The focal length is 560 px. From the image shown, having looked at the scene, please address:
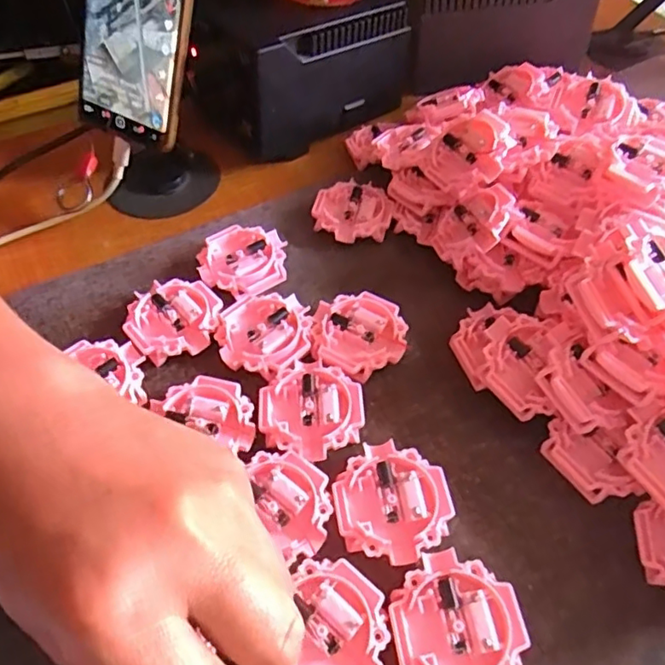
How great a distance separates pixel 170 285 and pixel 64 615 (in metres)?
0.219

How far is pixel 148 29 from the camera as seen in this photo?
32.3 cm

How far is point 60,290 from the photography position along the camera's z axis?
34.7 centimetres

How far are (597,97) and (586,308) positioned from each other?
0.192 metres

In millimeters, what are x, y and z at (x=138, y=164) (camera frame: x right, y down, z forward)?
(-143, -123, 412)

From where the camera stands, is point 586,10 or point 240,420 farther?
point 586,10

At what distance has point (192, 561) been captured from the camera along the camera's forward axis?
0.494ft

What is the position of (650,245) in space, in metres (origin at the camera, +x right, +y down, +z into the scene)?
(0.152, -0.042, 0.268)

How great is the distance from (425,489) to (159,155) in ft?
1.008

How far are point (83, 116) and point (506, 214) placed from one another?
0.283 meters

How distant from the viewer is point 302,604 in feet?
0.754

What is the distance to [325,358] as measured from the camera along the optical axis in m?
0.304

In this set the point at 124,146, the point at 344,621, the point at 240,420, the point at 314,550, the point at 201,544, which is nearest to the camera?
the point at 201,544

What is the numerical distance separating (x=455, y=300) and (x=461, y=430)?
8.6 cm

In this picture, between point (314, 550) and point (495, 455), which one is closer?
point (314, 550)

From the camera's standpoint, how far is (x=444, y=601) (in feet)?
0.764

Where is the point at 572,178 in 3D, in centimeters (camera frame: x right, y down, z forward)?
(14.8, -9.5, 34.6)

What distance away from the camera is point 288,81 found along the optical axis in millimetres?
389

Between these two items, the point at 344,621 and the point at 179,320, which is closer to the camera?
the point at 344,621

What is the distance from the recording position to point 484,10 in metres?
0.440

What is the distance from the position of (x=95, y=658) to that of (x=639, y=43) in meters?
0.616

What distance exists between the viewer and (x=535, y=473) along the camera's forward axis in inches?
10.97

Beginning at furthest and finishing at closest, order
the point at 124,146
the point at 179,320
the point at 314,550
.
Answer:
the point at 124,146 > the point at 179,320 > the point at 314,550
